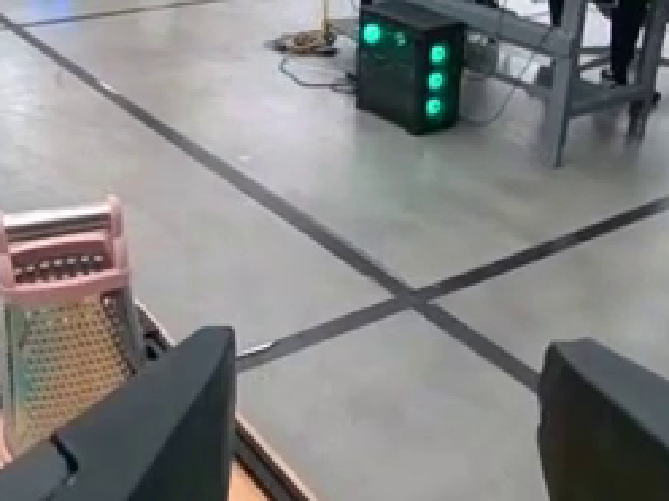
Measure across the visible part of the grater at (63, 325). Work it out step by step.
Actual size ≈ 11.7 cm
Opposite edges: (2, 328), (136, 322)
Apparent size = √((136 − 2)² + (328 − 322)²) = 134 px
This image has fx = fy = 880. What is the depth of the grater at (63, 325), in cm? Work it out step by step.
Depth = focal length × actual size / apparent size = 880 × 11.7 / 134 = 76.8 cm
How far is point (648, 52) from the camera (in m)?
3.75
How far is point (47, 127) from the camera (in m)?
3.75
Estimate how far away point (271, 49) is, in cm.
481.3
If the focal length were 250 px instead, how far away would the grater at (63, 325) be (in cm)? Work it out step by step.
Depth = focal length × actual size / apparent size = 250 × 11.7 / 134 = 21.8 cm
